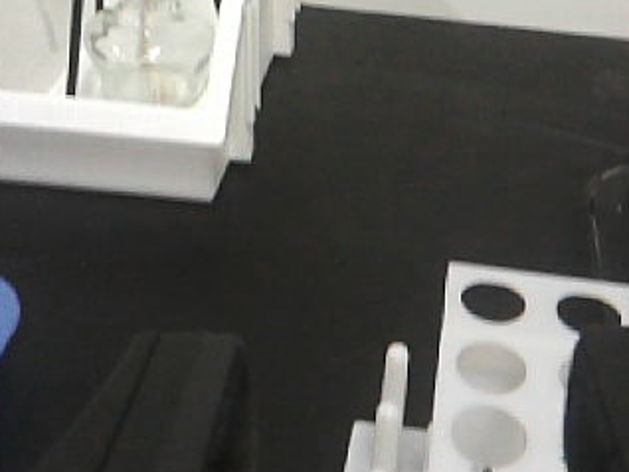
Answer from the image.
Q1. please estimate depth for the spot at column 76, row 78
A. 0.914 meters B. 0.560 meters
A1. B. 0.560 meters

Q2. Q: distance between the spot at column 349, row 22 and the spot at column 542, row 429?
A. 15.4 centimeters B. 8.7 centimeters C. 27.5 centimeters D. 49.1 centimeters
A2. D. 49.1 centimeters

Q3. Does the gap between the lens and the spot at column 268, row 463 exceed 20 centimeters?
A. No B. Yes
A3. B. Yes

